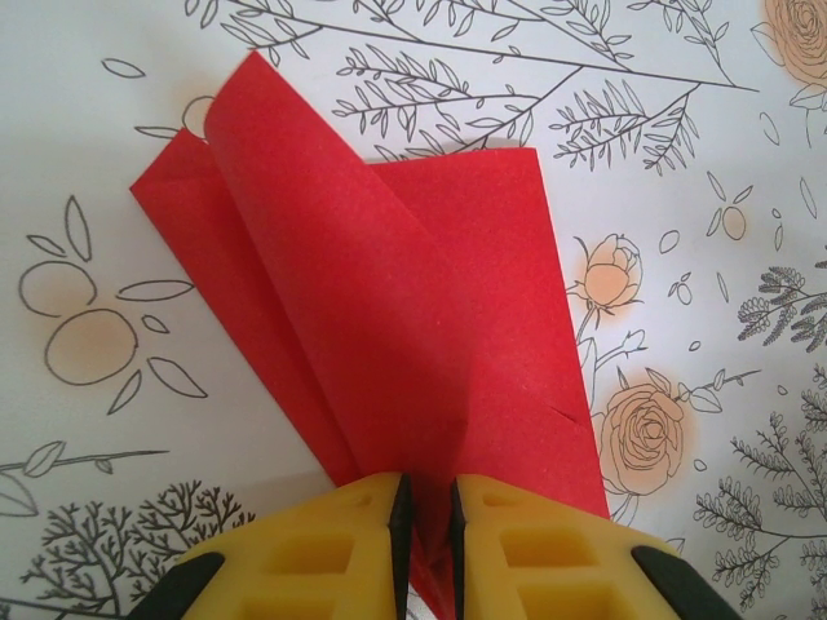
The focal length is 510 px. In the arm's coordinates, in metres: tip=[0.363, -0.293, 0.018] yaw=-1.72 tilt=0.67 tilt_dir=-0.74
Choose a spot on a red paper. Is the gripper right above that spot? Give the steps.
Red paper: at (389, 296)
Going straight down, the gripper lands at: (427, 494)
Gap right in the picture ≈ -0.009 m
Gap up in the picture ≈ 0.036 m
Picture right, in the arm's axes = (cos(yaw), sin(yaw)) = (cos(-1.72), sin(-1.72)) = (-0.149, -0.989)
Picture up, in the arm's axes = (-sin(yaw), cos(yaw)) = (0.989, -0.149)
Move = gap right × picture right + gap up × picture up = -0.009 × (-0.149, -0.989) + 0.036 × (0.989, -0.149) = (0.037, 0.004) m
Target = tip + move = (0.363, -0.293) + (0.037, 0.004) = (0.400, -0.289) m
Distance to move = √(0.037² + 0.004²) = 0.037 m
Lined up (within 0.02 m)? 0.037 ≥ 0.02, so no
